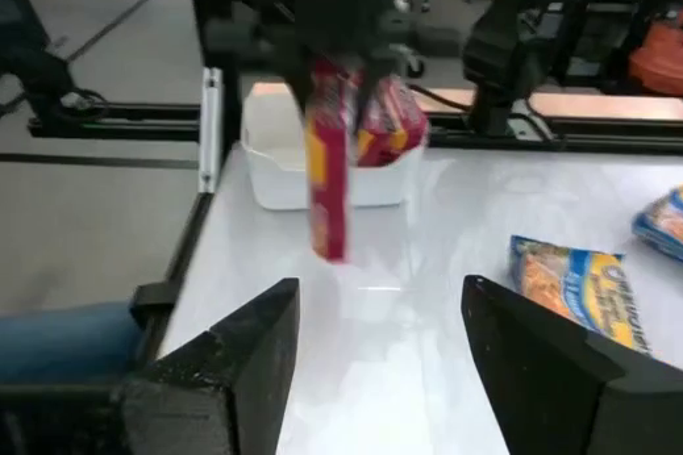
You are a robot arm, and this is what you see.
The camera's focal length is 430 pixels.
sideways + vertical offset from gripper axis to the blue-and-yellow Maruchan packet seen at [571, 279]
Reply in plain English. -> To center the blue-and-yellow Maruchan packet seen at [571, 279] on the tool axis, the gripper moves 19.9 cm right and 12.9 cm down.
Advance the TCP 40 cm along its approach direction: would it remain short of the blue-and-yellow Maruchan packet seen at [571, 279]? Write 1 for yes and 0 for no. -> 0
